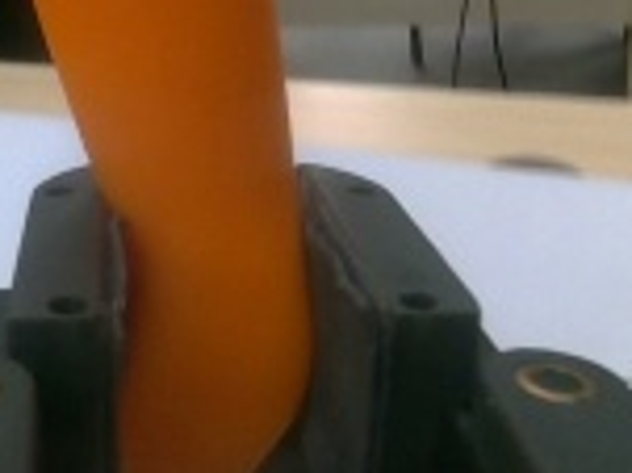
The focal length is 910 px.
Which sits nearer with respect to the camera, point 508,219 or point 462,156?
point 508,219

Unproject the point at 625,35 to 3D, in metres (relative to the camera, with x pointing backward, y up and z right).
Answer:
(-1.468, 0.303, 0.449)

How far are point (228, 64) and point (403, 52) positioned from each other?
77.12 inches

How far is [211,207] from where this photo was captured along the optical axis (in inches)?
3.47

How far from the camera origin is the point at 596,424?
72mm

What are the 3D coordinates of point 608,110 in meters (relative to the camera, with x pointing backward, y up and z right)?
(-0.472, 0.061, 0.136)

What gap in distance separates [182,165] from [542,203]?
31.2 cm

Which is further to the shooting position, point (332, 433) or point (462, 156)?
point (462, 156)

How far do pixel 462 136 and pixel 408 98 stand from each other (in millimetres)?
55

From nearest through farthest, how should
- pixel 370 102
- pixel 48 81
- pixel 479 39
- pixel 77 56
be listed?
pixel 77 56
pixel 370 102
pixel 48 81
pixel 479 39

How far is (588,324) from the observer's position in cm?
32.1

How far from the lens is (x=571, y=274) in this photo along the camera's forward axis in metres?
0.34

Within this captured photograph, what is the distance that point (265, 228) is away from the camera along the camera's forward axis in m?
0.09

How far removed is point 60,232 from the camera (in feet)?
0.28

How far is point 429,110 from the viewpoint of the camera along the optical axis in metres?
0.50

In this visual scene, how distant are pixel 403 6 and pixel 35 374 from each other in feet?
5.00

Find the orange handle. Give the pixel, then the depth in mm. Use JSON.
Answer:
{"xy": [156, 64], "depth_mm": 83}

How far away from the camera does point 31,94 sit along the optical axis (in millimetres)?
578
